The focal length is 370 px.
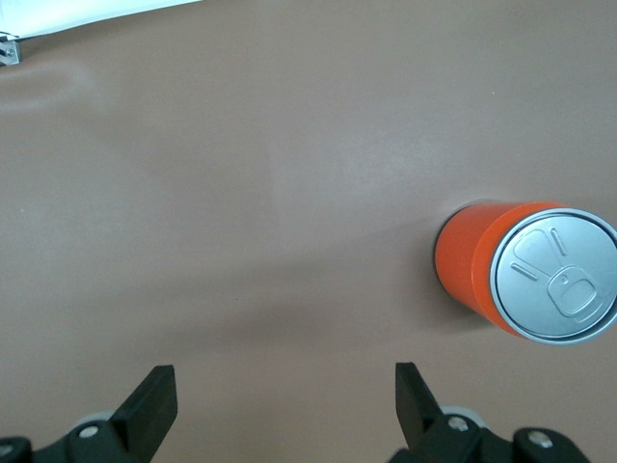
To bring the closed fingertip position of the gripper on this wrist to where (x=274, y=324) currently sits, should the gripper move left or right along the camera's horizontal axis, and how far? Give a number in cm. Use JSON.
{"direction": "left", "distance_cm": 5.4}

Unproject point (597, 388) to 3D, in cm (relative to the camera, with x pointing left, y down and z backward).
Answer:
(-50.1, 27.1, -64.7)

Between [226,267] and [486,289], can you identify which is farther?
[226,267]

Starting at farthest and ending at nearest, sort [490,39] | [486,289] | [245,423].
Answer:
[245,423], [490,39], [486,289]

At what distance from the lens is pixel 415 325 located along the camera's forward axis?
651 millimetres

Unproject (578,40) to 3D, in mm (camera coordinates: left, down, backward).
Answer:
(-433, -312, -597)

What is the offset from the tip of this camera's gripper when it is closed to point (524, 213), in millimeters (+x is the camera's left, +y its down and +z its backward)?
(-270, -83, -284)

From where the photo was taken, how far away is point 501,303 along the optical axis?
1.459ft

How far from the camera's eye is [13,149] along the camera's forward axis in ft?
2.14

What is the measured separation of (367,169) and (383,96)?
0.12 meters

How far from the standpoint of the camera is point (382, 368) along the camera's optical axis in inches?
26.02

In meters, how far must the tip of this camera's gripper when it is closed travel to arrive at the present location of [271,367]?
0.54

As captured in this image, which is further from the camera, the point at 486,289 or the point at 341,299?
the point at 341,299

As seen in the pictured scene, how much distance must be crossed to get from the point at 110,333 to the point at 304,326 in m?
0.36

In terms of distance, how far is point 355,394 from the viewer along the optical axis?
2.190 ft

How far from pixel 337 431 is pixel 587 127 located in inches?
26.59

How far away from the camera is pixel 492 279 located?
443 mm

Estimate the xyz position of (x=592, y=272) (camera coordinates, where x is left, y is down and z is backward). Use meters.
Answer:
(-0.331, 0.046, -0.435)

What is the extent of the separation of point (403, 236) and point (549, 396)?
1.270ft

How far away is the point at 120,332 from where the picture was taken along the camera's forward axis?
67.6 centimetres

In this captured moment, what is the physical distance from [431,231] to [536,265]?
0.692 ft

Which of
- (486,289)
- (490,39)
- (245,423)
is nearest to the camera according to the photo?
(486,289)

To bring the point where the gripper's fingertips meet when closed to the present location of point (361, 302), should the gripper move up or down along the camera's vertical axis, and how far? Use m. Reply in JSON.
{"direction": "down", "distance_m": 0.061}

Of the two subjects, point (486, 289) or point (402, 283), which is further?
point (402, 283)

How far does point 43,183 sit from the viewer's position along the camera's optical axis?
656mm

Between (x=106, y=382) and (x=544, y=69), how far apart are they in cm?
93.9

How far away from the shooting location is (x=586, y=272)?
1.427 ft
